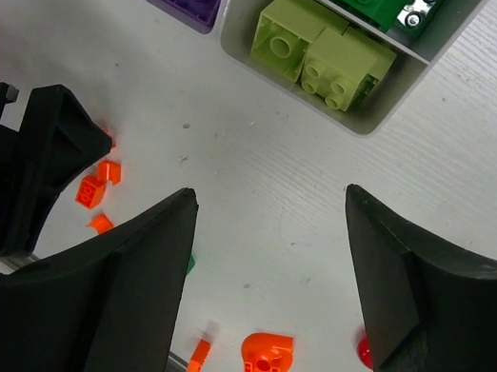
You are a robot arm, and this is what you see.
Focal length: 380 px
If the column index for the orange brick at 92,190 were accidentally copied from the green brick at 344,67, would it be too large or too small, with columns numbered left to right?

too large

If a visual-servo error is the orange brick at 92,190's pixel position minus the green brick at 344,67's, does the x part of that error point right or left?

left

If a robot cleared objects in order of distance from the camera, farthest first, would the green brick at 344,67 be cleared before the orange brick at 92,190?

no

